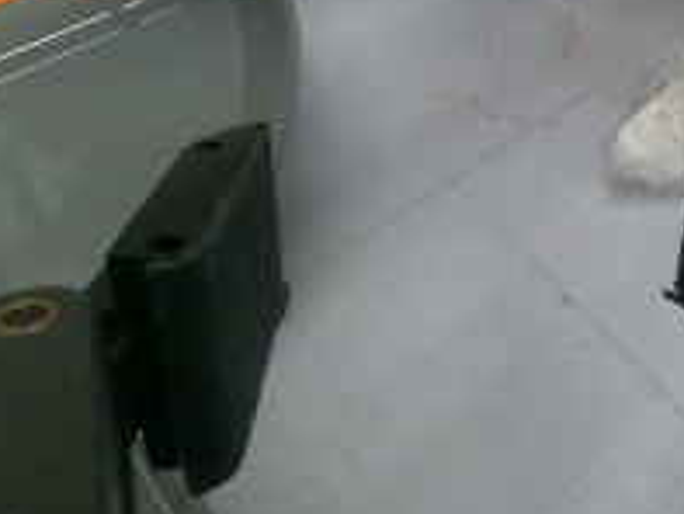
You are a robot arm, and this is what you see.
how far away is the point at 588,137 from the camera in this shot 19.2 centimetres
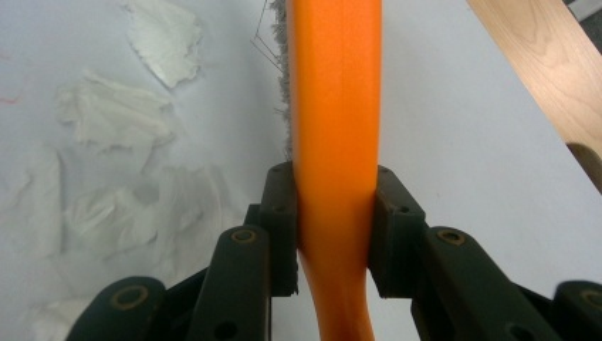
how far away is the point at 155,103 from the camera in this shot 17.1 centimetres
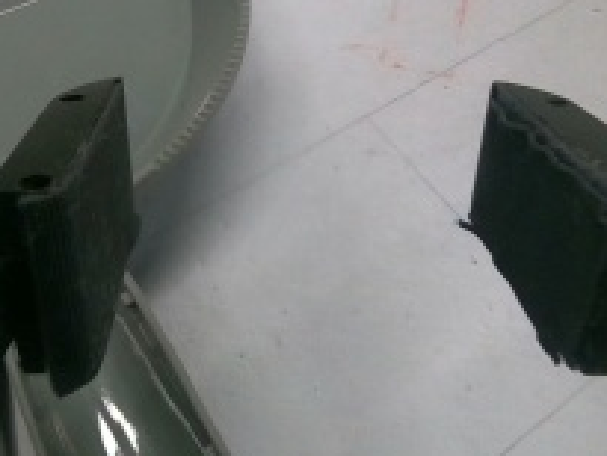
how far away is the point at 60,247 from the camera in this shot 7.8 centimetres
